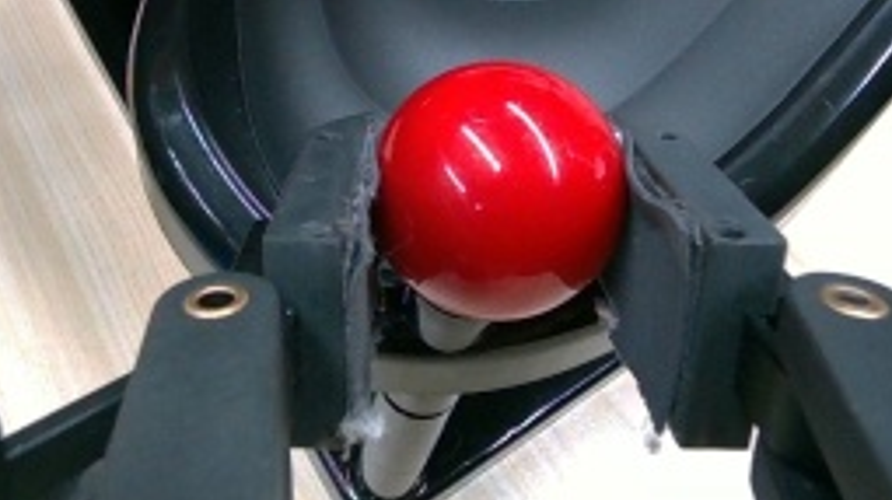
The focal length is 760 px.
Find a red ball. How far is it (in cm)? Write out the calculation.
Position in the image: (498, 148)
Opposite edges: (500, 64), (500, 319)
Size in the image = 319 − 64 = 255 px
Actual size ≈ 3.0 cm
Depth = focal length × actual size ÷ size in the image = 760 × 3.0 ÷ 255 = 8.9 cm
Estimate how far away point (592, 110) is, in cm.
9.1
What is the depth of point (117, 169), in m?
0.258
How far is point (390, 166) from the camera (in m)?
0.089
